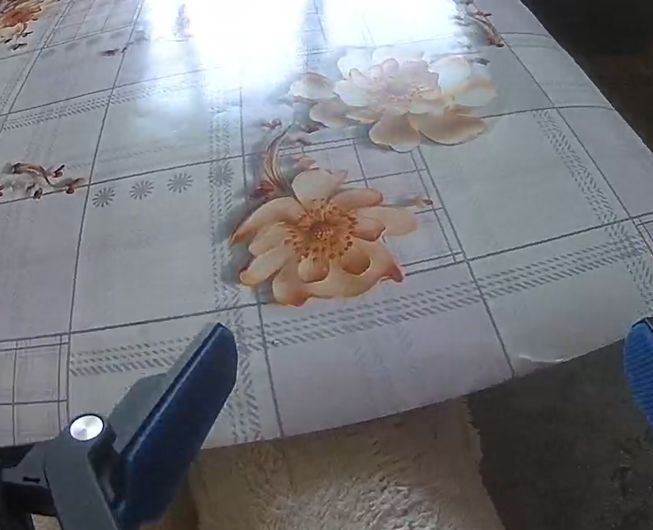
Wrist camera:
<question>Next, the distance between the spot at pixel [613, 32] and the spot at pixel [76, 221]. Give it in mm. No need to be exact.</question>
<answer>~1327 mm</answer>
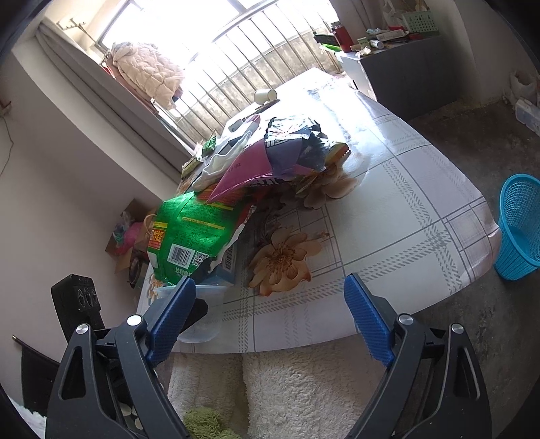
<question>Next, the distance between the spot at pixel [236, 97] and the spot at pixel [358, 111]. Give it in mm. No need to be exact.</question>
<answer>~2127 mm</answer>
